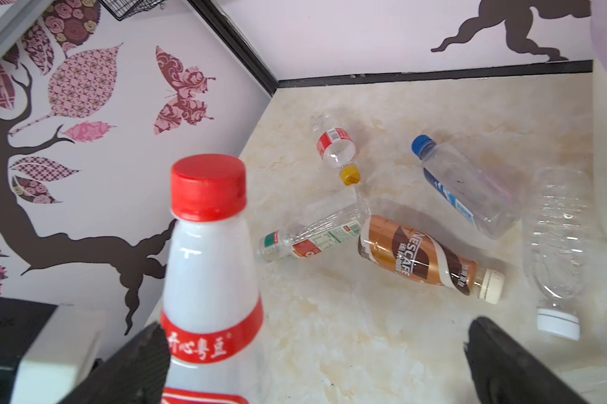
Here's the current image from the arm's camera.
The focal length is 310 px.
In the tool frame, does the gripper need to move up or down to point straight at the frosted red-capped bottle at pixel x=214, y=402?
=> Down
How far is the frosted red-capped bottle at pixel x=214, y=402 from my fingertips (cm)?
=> 7.6 centimeters
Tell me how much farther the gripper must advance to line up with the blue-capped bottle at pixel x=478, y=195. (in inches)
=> 9.8 inches
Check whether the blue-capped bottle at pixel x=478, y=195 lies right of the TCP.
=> Yes
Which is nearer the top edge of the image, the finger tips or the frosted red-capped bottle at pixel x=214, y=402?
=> The finger tips
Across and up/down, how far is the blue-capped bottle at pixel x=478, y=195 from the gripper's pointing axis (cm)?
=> Right 18.6 centimeters; down 10.7 centimeters
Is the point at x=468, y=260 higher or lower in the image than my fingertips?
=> Higher
